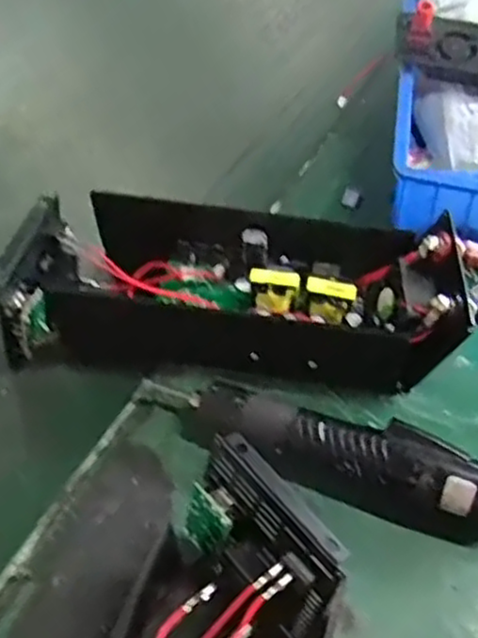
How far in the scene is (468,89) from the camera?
1.888ft

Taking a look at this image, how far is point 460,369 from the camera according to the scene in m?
0.494

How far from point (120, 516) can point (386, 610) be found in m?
0.167

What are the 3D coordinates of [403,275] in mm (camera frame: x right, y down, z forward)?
(108, -28, 456)

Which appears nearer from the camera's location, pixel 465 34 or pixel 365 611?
pixel 365 611

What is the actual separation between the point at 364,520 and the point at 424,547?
0.039 metres

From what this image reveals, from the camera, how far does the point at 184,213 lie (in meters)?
0.529

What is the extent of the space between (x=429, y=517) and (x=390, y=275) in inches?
6.25

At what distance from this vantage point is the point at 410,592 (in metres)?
0.396

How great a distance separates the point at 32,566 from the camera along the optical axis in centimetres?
41.6

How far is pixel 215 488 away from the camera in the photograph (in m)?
0.381

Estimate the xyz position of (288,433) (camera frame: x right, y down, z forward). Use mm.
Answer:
(31, 71, 431)

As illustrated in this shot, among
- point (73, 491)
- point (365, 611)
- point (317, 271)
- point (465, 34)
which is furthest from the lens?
point (465, 34)

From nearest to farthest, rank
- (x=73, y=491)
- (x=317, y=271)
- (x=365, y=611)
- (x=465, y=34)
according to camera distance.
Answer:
1. (x=365, y=611)
2. (x=73, y=491)
3. (x=317, y=271)
4. (x=465, y=34)

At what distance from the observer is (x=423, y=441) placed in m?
0.411

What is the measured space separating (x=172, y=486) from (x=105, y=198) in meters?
0.213

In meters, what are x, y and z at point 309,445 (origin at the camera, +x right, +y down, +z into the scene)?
(0.043, 0.078, 0.427)

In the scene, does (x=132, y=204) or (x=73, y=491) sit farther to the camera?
(x=132, y=204)

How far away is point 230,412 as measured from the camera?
0.443 m

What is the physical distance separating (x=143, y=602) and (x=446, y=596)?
0.564ft

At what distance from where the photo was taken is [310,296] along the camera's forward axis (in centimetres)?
49.6

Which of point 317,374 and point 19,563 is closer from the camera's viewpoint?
point 19,563

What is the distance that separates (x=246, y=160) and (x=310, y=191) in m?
0.107
